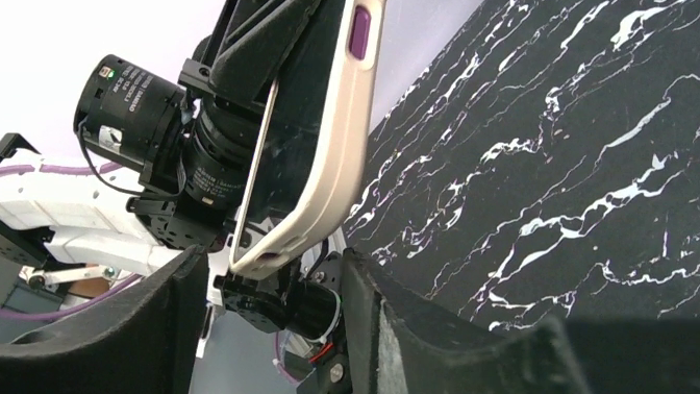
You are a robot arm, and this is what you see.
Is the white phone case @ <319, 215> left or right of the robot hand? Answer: right
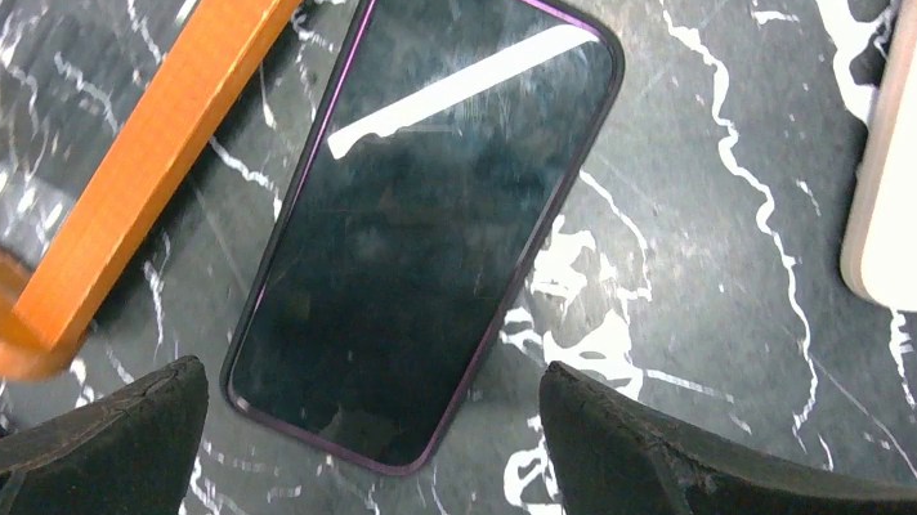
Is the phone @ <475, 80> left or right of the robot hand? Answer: right
